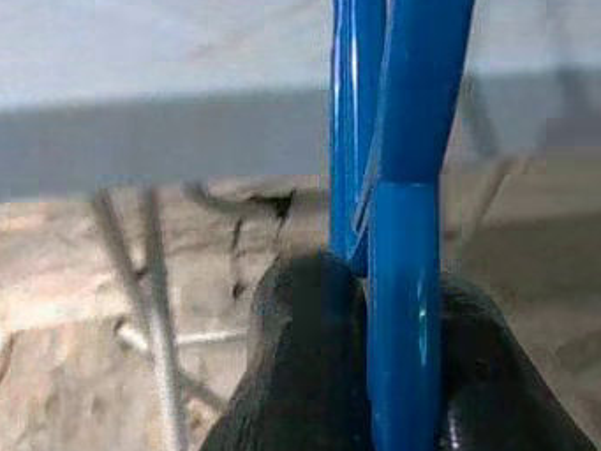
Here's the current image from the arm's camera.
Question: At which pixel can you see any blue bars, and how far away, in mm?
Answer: x=395, y=101, 65 millimeters

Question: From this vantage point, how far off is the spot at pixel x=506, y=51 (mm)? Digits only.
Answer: 287

